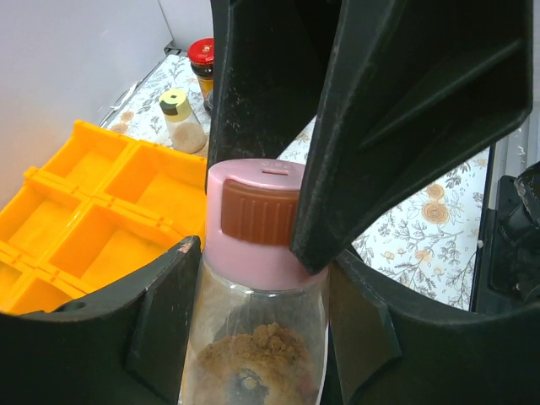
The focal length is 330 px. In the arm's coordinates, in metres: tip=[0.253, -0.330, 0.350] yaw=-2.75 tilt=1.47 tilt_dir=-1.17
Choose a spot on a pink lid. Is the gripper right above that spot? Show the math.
Pink lid: at (251, 193)
Spot straight below the gripper: (260, 245)
Gap right in the picture: about 0.002 m
Gap up in the picture: about -0.010 m, ignoring height (the point only appears above the landing spot because of the viewpoint)
Picture right, in the arm's axes = (cos(yaw), sin(yaw)) = (cos(-2.75), sin(-2.75)) = (-0.924, -0.382)
Picture up, in the arm's axes = (-sin(yaw), cos(yaw)) = (0.382, -0.924)
Move = gap right * picture right + gap up * picture up = 0.002 * (-0.924, -0.382) + (-0.010) * (0.382, -0.924) = (-0.006, 0.008) m
New position = tip + move = (0.253, -0.330) + (-0.006, 0.008) = (0.247, -0.322) m
Distance to move = sqrt((-0.006)^2 + 0.008^2) = 0.010 m
Lined up (within 0.02 m)? 0.010 < 0.02, so yes
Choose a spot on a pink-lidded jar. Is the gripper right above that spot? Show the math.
Pink-lidded jar: at (257, 346)
Spot straight below the gripper: (260, 245)
Gap right in the picture: about 0.001 m
Gap up in the picture: about -0.046 m
Picture right, in the arm's axes = (cos(yaw), sin(yaw)) = (cos(-2.75), sin(-2.75)) = (-0.924, -0.382)
Picture up, in the arm's axes = (-sin(yaw), cos(yaw)) = (0.382, -0.924)
Move = gap right * picture right + gap up * picture up = 0.001 * (-0.924, -0.382) + (-0.046) * (0.382, -0.924) = (-0.018, 0.042) m
New position = tip + move = (0.253, -0.330) + (-0.018, 0.042) = (0.235, -0.288) m
Distance to move = sqrt((-0.018)^2 + 0.042^2) = 0.046 m
Lined up (within 0.02 m)? 0.046 >= 0.02, so no
